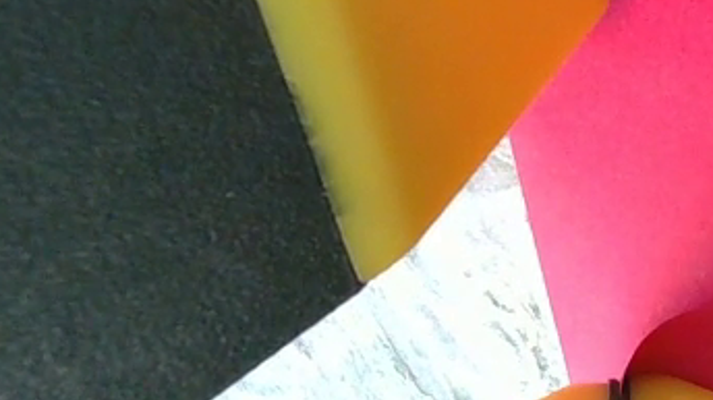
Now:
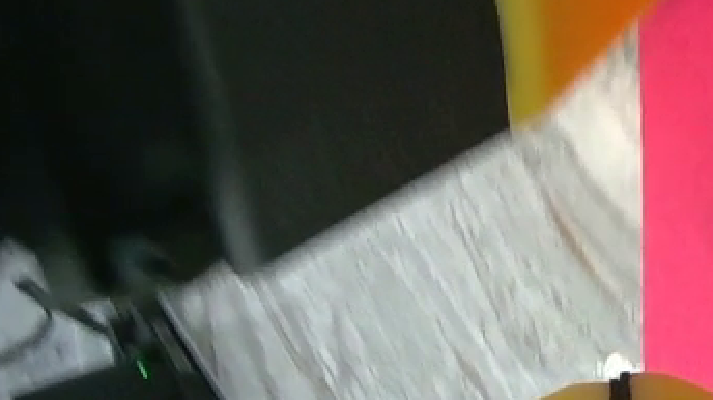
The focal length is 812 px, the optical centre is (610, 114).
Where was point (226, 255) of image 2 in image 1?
moved
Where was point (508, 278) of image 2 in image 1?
out of view
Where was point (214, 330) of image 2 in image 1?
out of view
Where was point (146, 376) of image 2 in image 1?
out of view
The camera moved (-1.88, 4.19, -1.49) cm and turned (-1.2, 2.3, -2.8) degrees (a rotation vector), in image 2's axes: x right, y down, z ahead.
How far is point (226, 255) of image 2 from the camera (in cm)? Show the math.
In image 1: it moved, so can't triangulate
Estimated depth ~ 9.1 cm
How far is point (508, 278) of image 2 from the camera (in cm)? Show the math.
In image 1: out of view, so can't triangulate
Estimated depth ~ 16.6 cm
